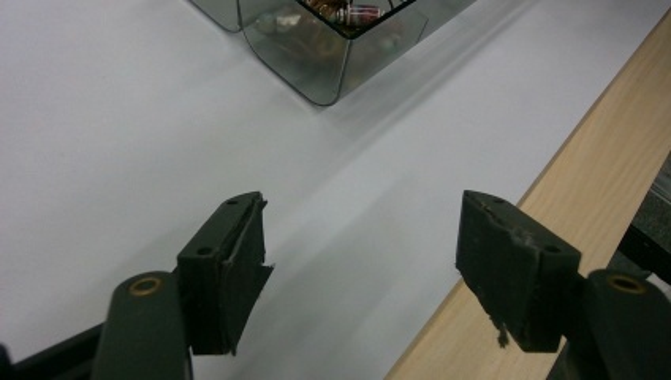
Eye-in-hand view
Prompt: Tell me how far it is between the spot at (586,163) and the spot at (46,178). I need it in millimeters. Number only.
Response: 249

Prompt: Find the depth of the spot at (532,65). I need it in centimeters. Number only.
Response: 19.8

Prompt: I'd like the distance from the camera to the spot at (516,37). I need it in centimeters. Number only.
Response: 20.9

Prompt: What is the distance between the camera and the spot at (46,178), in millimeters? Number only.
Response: 122

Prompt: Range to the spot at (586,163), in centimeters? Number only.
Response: 18.6

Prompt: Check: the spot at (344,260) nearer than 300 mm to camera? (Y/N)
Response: Y

